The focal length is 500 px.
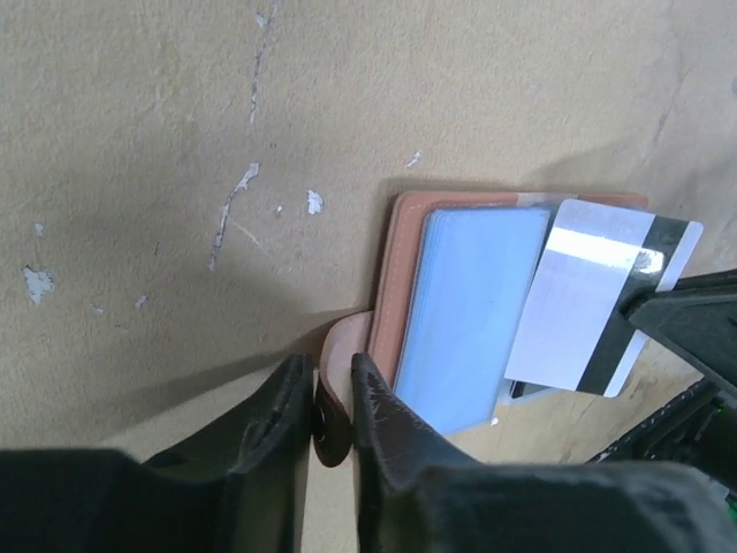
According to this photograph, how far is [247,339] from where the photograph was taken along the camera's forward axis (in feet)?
0.477

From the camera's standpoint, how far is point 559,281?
0.197 metres

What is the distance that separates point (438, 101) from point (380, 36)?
1.15 inches

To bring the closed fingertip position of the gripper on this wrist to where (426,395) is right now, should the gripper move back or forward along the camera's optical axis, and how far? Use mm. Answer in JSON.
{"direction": "forward", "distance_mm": 36}

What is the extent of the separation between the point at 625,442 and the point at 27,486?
1.389ft

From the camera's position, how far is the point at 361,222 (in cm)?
15.4

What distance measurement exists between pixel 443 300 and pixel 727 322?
11.8 centimetres

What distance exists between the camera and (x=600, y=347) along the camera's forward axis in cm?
21.2

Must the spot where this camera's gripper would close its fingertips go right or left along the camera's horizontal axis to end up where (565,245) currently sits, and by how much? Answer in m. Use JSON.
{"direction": "right", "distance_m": 0.087}

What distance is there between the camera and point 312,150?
13.5 centimetres

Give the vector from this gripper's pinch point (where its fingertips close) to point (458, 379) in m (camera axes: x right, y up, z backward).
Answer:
(0.046, -0.013, -0.044)

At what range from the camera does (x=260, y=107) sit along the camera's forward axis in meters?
0.122

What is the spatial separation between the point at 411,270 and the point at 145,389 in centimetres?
8.7

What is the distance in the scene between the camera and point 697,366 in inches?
7.97

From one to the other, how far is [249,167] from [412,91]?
5.5 centimetres

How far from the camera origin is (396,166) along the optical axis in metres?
0.153

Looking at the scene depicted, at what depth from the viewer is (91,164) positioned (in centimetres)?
10.5

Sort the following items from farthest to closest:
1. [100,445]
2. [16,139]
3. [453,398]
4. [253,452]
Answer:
1. [453,398]
2. [100,445]
3. [16,139]
4. [253,452]

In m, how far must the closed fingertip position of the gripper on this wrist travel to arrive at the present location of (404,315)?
0.033

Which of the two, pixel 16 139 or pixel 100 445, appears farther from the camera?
pixel 100 445

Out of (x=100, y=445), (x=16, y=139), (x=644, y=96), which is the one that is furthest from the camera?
(x=644, y=96)

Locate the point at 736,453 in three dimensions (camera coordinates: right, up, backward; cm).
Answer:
(29.7, -14.3, -40.0)

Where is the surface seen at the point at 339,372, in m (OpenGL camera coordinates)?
(-0.010, -0.032, -0.165)

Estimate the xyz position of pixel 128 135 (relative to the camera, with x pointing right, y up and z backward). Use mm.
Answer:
(-53, 31, -107)

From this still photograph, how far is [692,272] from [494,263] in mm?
227

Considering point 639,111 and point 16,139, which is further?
point 639,111

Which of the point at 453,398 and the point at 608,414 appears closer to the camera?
the point at 453,398
